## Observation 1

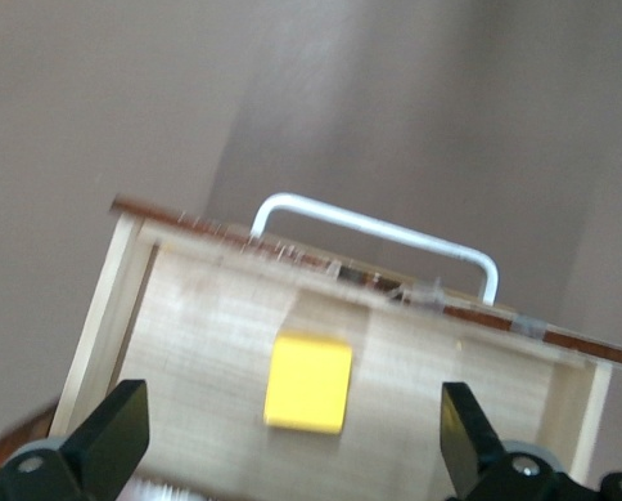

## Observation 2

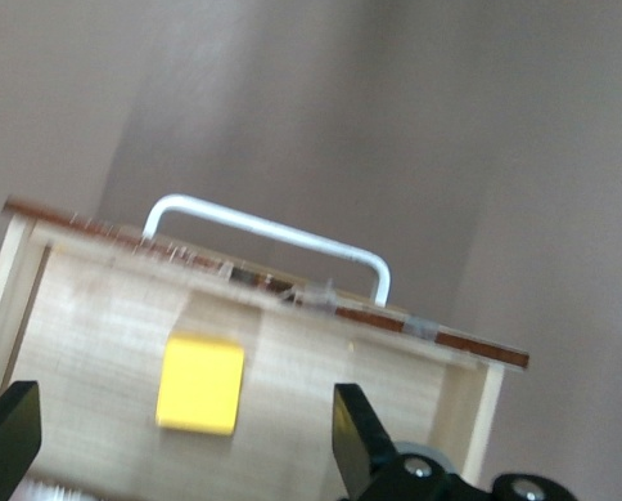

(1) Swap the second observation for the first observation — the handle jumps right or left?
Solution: Right
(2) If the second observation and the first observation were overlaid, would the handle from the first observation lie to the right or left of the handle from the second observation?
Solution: Right
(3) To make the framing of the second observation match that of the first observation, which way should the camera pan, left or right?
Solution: Left
